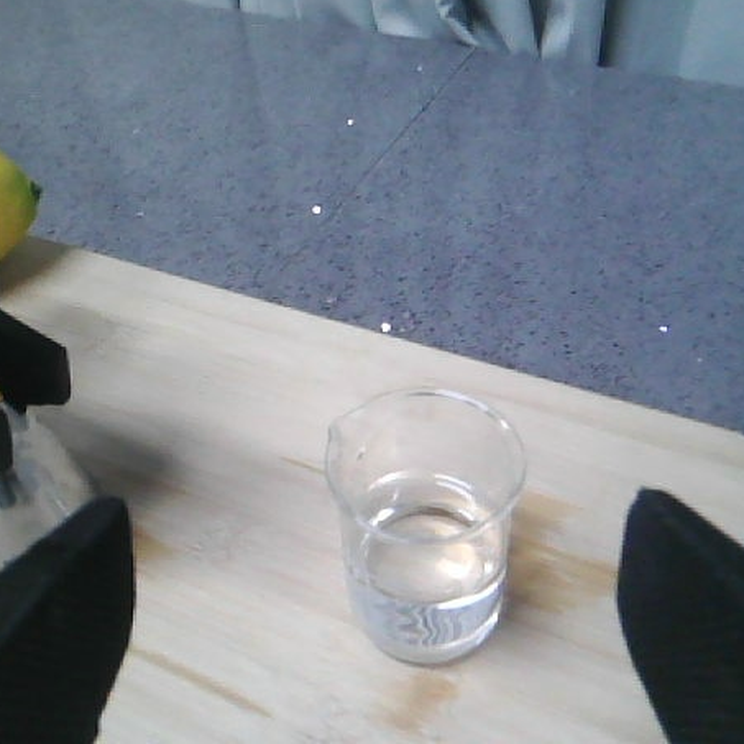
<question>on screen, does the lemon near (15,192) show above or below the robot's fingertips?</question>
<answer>Above.</answer>
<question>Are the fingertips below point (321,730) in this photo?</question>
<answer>No.</answer>
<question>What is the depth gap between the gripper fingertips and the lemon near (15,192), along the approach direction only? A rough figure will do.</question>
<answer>24 centimeters.</answer>
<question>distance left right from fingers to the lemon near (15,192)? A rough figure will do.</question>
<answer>Left: 15 centimeters.</answer>
